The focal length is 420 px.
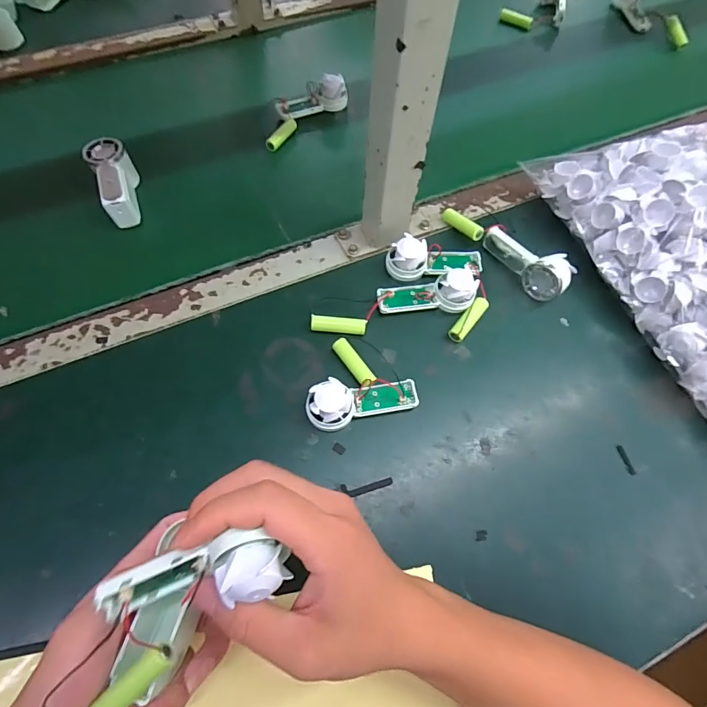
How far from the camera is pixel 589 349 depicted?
1.320ft

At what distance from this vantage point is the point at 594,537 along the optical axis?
0.33 meters

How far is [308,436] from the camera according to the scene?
350 mm

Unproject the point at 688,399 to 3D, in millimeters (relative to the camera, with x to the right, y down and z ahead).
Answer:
(302, 42, 378)

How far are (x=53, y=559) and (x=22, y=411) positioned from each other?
0.12 meters

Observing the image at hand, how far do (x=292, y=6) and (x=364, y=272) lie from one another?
20.01 inches

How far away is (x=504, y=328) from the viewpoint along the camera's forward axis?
408mm

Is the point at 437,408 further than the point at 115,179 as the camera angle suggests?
No

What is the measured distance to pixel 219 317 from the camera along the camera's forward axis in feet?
1.29

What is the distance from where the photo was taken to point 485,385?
381 millimetres

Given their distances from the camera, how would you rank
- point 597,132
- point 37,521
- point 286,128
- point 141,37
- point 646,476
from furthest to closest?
point 597,132 → point 141,37 → point 286,128 → point 646,476 → point 37,521

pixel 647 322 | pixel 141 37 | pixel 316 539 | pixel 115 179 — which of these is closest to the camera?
pixel 316 539

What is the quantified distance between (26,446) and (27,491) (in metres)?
0.04

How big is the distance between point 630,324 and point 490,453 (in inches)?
7.97

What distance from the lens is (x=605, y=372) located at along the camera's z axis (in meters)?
0.39

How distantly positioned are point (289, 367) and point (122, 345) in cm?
15.2

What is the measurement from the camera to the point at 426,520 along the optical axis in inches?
13.03

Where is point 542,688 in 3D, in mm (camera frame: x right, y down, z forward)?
(104, 185, 231)

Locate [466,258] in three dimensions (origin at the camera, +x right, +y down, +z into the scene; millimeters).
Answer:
(115, -97, 426)

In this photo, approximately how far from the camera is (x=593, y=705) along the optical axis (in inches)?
9.01

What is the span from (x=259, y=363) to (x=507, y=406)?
22.5 cm

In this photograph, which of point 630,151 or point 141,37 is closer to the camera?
point 630,151
